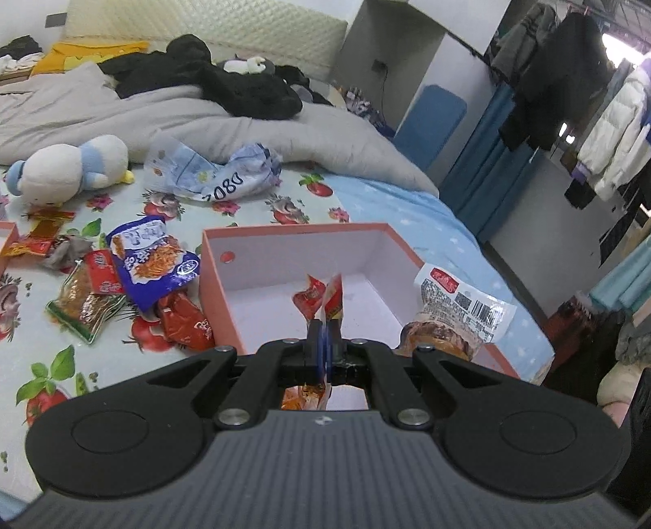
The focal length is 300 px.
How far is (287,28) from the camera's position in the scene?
58.79 inches

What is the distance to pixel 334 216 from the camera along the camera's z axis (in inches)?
27.09

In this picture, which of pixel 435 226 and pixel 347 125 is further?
pixel 347 125

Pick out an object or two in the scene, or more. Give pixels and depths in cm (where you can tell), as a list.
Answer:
- pink box (228, 285)
- bed (407, 204): 87.7 cm
- red pack (183, 322): 35.1 cm
- clear brown snack pack (81, 301)
- blue noodle bag (151, 261): 37.3 cm

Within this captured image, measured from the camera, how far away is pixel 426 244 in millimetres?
747

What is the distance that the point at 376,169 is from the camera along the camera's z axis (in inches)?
34.58

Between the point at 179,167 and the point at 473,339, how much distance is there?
60.0 centimetres

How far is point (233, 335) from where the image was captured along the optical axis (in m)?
0.256

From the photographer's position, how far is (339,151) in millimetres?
821

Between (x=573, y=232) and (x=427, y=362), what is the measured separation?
2.281m

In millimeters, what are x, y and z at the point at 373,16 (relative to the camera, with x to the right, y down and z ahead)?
(327, -1633, 1582)

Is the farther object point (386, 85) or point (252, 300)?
point (386, 85)

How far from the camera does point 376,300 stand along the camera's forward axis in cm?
52.4

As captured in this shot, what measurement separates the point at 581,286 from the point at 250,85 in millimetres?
2273

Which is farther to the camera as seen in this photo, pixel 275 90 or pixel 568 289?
pixel 568 289

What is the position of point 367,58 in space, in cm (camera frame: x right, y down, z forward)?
(30.0, -140.4, 182.4)

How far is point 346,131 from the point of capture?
93.8cm

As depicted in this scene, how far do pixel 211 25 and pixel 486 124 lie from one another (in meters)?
2.085
